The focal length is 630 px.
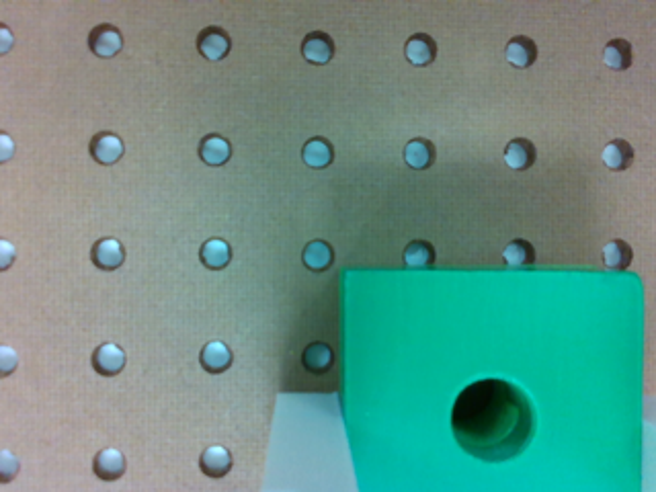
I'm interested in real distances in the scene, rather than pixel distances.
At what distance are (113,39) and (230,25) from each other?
2.8cm

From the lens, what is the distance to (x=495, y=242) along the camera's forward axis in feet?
0.521

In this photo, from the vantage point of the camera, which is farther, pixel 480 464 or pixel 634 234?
pixel 634 234

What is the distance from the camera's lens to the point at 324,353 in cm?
15.8

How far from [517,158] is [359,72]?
0.046 meters

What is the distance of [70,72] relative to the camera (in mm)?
150

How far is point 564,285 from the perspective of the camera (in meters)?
0.129

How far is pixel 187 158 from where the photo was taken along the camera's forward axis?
153 millimetres

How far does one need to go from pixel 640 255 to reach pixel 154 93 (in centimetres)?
12.8

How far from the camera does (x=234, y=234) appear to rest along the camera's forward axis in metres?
0.154

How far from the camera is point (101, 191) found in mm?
151

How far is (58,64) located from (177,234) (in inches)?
1.91

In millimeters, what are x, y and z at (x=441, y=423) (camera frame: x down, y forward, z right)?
(36, 129, 23)

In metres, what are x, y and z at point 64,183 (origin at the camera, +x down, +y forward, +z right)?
(-0.015, 0.151, -0.063)

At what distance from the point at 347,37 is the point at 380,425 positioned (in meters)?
0.092

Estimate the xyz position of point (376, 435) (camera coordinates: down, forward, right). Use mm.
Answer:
(39, 128, 9)

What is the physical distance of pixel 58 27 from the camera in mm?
150

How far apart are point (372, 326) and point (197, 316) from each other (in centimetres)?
4.8

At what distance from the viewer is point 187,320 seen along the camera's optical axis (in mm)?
153

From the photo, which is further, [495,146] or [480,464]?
[495,146]
